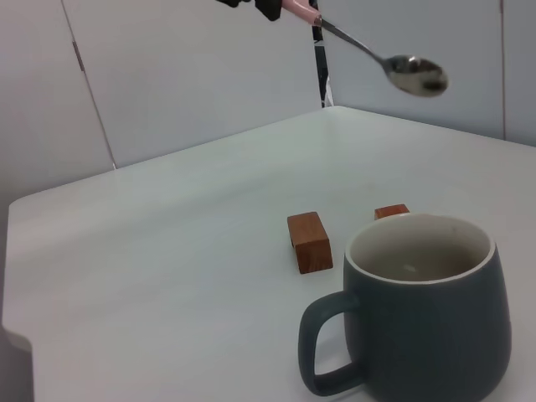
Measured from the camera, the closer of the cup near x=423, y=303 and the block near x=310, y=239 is the cup.
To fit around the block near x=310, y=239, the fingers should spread 3.0 centimetres.
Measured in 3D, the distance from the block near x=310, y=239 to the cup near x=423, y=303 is 18.4 centimetres.
